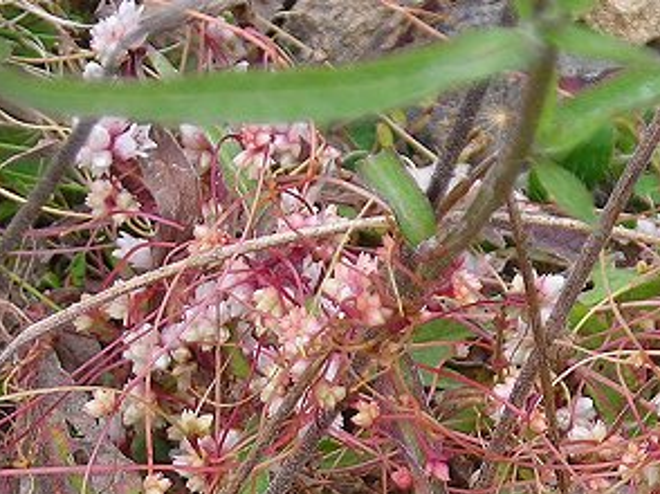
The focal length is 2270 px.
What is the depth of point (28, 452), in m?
0.318
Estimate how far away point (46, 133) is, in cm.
34.3
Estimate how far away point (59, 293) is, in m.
0.337
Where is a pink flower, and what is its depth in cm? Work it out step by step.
Location: (113, 144)
Edge pixels: (75, 160), (149, 131)
Apparent span = sqrt((149 - 75)**2 + (160 - 131)**2) = 79 px
Real span ~ 1.1 cm
Distance from the camera = focal length * real span / apparent span = 2270 * 1.1 / 79 = 31.6 cm
